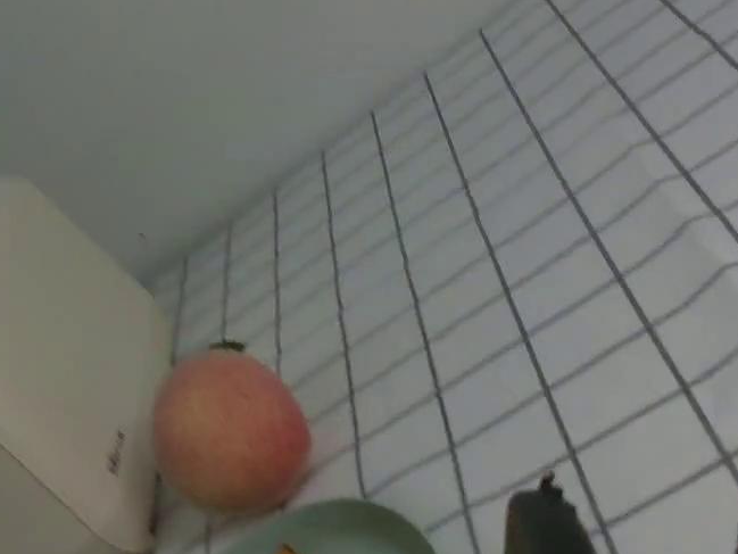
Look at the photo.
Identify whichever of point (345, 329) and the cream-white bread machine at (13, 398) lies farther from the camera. Point (345, 329).
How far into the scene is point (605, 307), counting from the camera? Approx. 44.1 cm.
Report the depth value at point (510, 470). Approx. 40.9 cm.
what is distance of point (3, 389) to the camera Approx. 48.2 cm.
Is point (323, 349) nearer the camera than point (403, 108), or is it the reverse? Point (323, 349).
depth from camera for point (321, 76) Approx. 75.5 cm.
